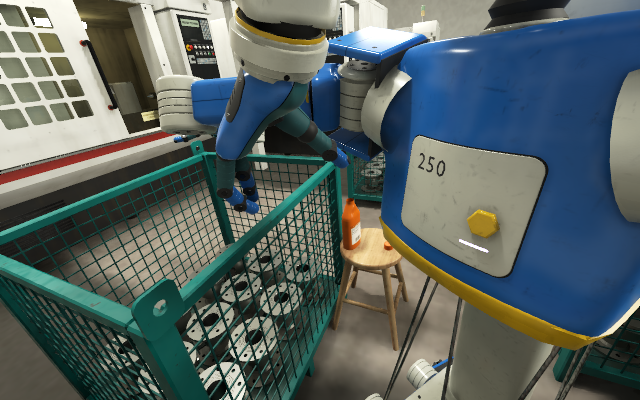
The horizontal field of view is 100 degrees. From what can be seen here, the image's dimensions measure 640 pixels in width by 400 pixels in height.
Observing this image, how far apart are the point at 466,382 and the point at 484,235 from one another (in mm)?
592

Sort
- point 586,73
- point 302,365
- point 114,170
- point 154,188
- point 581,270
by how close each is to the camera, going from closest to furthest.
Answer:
point 586,73, point 581,270, point 302,365, point 114,170, point 154,188

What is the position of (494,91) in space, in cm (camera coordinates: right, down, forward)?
(16.8, -10.4, 25.9)

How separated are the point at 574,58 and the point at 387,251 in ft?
3.40

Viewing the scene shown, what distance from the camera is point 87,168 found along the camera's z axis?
2.11 meters

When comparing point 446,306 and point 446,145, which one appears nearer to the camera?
point 446,145

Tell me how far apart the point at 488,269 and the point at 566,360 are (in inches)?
45.61

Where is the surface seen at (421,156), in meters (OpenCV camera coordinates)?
(0.132, -0.057, 0.351)

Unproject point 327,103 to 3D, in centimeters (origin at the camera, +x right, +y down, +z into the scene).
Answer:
(1.2, -15.5, 43.2)

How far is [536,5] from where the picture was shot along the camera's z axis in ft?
0.81

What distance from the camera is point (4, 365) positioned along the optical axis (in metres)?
1.35

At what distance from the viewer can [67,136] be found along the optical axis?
1933mm

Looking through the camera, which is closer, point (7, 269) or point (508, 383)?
point (508, 383)

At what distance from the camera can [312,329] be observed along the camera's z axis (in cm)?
123.9

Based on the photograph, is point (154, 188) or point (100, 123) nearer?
point (100, 123)

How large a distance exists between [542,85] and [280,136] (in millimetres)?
4016

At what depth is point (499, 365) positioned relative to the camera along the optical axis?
564mm

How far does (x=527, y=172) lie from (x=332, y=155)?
18.4 centimetres

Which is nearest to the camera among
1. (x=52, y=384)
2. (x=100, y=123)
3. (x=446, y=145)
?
(x=446, y=145)

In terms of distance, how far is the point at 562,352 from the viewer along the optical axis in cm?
104.5

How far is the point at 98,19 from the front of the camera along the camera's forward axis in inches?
106.79

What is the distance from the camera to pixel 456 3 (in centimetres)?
1232.3

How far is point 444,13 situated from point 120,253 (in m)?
15.81
